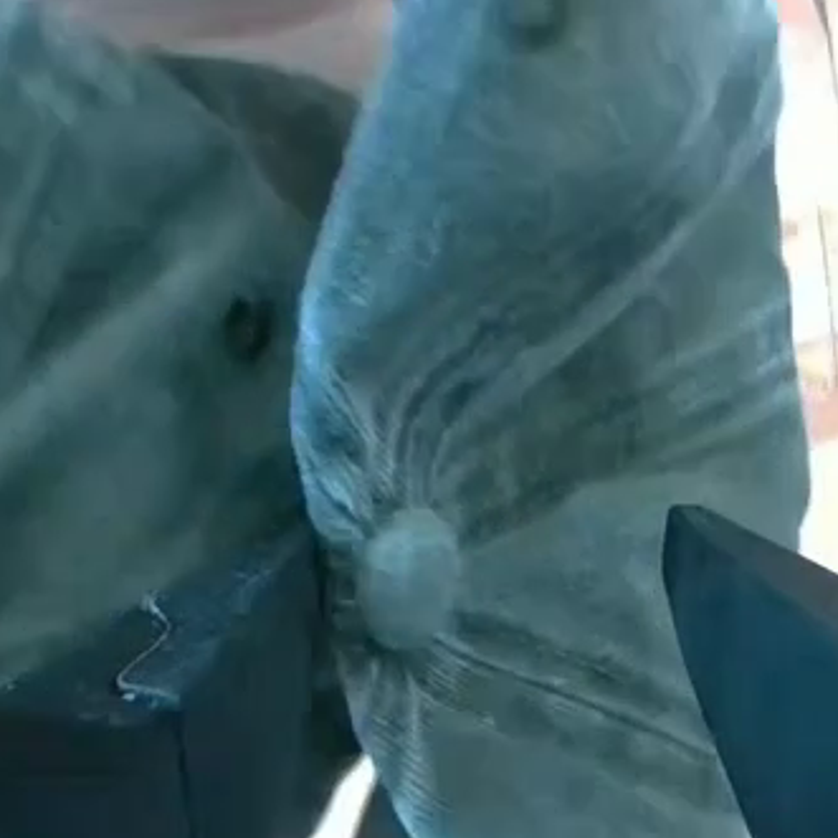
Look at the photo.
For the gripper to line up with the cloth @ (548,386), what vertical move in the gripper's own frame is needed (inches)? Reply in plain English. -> The up/down move of the end effector in its own frame that lines it up with the cloth @ (548,386) is 0.8 inches up.
